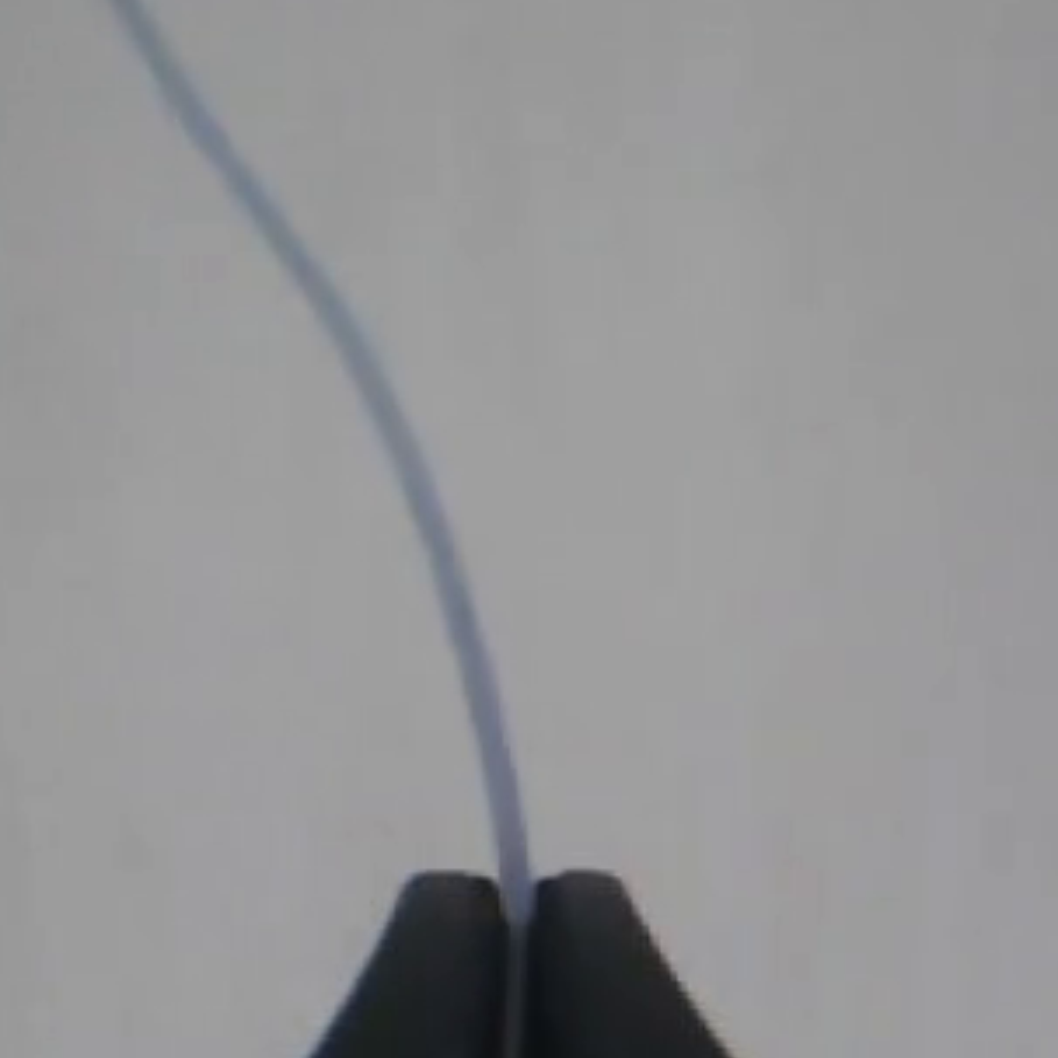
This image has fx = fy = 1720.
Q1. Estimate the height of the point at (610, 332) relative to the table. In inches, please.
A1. 0.0 in.

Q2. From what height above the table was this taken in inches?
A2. 9.8 in.

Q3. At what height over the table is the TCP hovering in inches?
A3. 5.7 in.

